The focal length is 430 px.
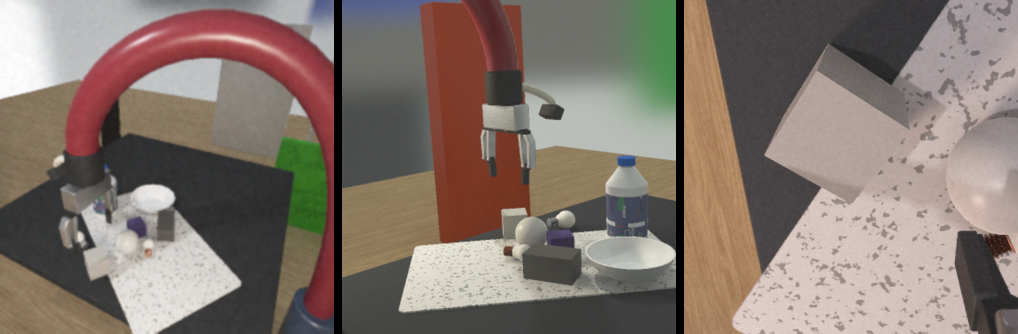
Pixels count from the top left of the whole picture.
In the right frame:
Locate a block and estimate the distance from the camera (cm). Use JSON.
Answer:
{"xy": [840, 126], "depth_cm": 18.1}

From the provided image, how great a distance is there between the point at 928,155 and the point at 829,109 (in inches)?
3.13

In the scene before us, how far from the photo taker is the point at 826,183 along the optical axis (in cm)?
19.5

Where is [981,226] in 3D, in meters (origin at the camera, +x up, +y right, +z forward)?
(-0.027, 0.061, 0.199)

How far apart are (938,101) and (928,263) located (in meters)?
0.108

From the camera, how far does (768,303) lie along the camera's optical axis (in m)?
0.297

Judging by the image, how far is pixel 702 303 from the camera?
1527 millimetres

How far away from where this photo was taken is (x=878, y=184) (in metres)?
0.246

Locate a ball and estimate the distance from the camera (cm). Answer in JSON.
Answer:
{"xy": [1007, 175], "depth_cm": 18.0}

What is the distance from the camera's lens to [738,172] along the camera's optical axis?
1.263 m

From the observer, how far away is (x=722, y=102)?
1161mm

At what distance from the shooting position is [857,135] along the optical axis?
0.183m

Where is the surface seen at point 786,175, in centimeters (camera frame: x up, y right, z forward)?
(-0.4, -3.7, 24.9)

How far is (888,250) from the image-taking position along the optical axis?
0.270m
